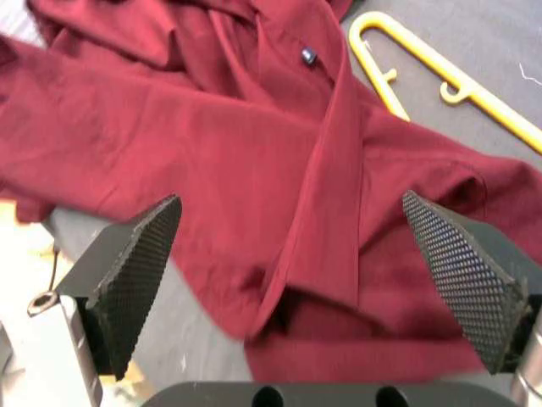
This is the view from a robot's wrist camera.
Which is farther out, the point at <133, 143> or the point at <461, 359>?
The point at <133, 143>.
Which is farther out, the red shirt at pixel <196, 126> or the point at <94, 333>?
The red shirt at pixel <196, 126>.
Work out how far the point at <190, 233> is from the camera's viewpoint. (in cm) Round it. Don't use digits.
Twenty-five centimetres.
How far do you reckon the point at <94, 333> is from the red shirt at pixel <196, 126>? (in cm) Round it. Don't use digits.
Twenty-two centimetres.
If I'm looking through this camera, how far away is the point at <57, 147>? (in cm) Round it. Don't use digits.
Twenty-eight centimetres.
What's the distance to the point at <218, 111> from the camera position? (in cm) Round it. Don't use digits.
Twenty-seven centimetres.
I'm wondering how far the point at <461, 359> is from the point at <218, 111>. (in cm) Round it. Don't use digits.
Twenty-five centimetres.
